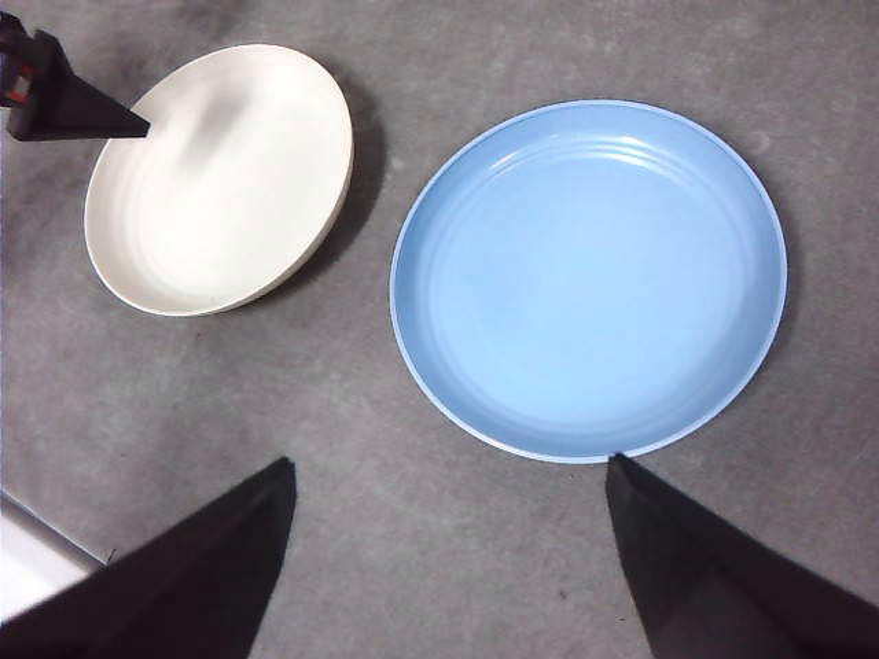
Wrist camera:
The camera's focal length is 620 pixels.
how wide the blue plate at [587, 271] is?
=> About 20.0cm.
Please tell me the depth of the white plate at [209, 209] as seen from the camera.
=> That's 42.5cm.
How far into the scene is the blue plate at [587, 271], counting from the camera?
=> I'd estimate 33.9cm.
